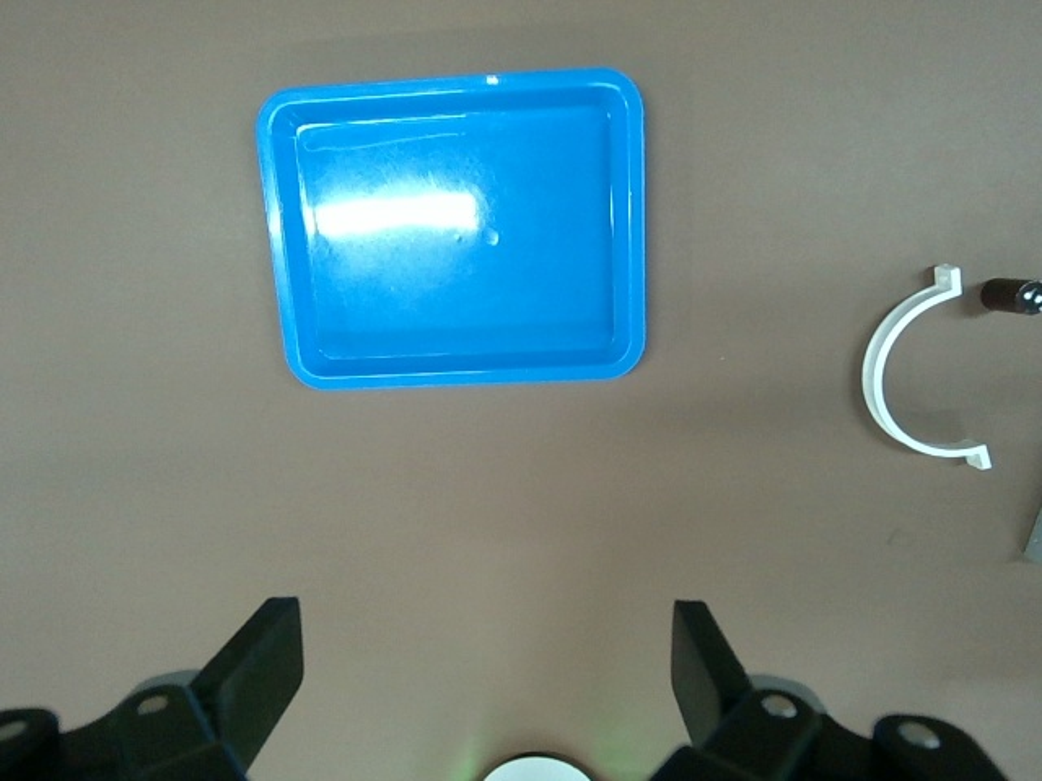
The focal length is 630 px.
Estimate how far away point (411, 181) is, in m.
0.57
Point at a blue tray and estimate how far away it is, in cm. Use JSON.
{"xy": [279, 244], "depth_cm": 56.6}
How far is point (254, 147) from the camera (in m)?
0.57
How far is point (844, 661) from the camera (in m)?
0.67
